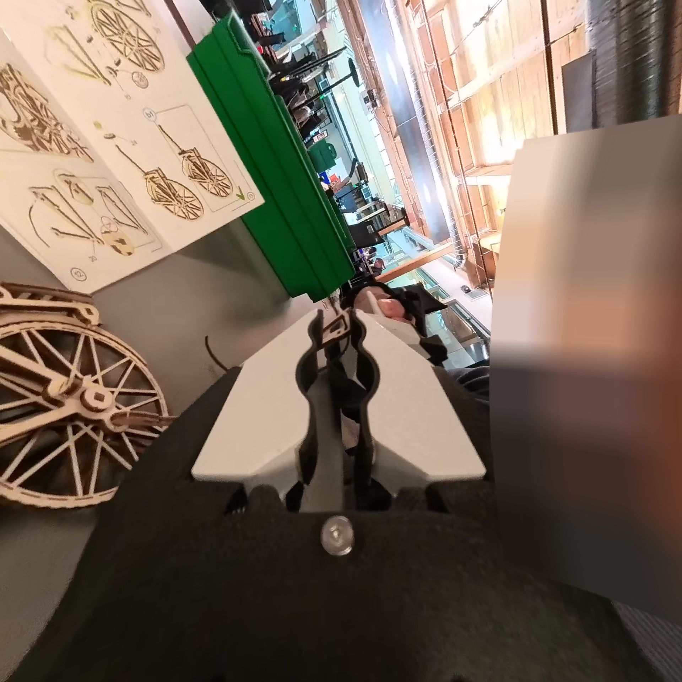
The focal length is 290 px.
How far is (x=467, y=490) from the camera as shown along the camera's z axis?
61 millimetres

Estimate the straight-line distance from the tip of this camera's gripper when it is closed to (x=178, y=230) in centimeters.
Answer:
14.3

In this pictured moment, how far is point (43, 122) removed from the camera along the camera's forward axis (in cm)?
14.5

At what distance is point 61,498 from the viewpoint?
8.1cm

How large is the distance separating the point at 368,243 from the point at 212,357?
216.8 cm

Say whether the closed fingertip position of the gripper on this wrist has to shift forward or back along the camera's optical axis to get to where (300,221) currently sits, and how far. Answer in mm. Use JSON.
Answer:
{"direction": "forward", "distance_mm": 208}

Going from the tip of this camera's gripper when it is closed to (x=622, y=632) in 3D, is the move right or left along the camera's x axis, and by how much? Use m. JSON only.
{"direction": "right", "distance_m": 0.042}

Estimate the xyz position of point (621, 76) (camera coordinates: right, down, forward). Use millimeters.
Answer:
(1662, -1569, 1697)

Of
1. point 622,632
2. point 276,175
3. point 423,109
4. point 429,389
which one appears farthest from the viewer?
point 423,109

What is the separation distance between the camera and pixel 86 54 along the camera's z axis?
16.5 centimetres

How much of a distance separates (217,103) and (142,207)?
19.0cm

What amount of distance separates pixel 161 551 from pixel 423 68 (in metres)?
6.59

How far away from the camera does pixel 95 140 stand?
17.2 cm

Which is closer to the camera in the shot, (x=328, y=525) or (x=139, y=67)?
(x=328, y=525)

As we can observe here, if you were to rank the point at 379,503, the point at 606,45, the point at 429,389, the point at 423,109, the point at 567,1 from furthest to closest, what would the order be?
the point at 423,109
the point at 567,1
the point at 606,45
the point at 379,503
the point at 429,389

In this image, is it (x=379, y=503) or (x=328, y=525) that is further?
(x=379, y=503)

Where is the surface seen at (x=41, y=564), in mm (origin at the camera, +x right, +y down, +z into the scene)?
(-88, 66, 84)

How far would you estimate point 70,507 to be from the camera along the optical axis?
0.08 meters

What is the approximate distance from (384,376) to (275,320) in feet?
0.84

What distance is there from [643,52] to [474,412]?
2765mm

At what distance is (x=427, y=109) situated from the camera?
484.8 centimetres

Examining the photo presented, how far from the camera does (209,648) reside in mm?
39

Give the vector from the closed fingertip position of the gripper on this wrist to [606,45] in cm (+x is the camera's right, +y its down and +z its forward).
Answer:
(156.7, -172.9, 153.7)

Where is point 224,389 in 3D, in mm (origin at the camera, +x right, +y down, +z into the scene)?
(-35, 15, 86)

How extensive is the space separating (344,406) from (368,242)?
6.588 ft

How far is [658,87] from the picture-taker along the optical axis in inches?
64.84

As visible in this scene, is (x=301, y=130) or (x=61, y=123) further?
(x=301, y=130)
